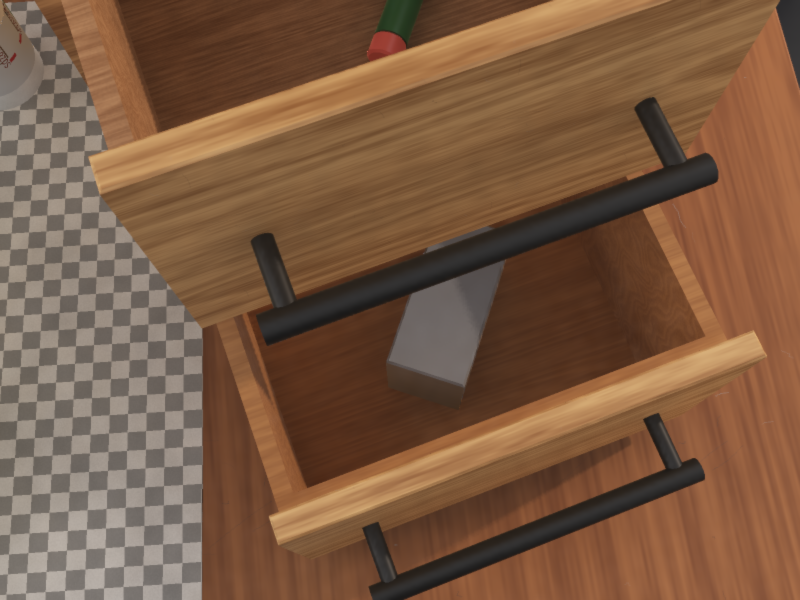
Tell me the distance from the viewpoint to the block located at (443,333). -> 459 millimetres
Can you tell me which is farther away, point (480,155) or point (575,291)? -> Point (575,291)
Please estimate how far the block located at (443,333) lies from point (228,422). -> 142 millimetres
